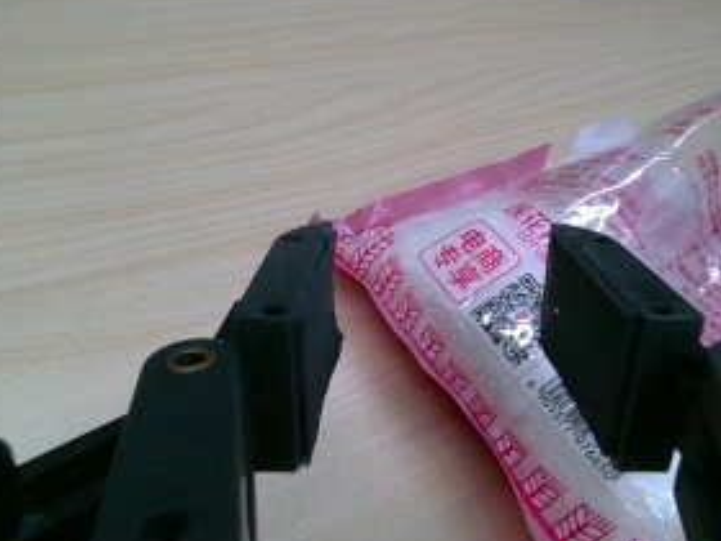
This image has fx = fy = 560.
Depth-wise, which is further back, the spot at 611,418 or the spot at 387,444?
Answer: the spot at 387,444
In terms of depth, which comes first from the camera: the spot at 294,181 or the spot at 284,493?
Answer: the spot at 284,493
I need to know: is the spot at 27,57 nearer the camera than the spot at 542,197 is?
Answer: no
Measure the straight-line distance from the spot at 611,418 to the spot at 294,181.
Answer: approx. 17.8 centimeters
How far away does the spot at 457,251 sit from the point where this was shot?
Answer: approx. 17.4 centimeters
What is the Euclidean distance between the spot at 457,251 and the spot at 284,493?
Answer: approx. 8.6 centimeters
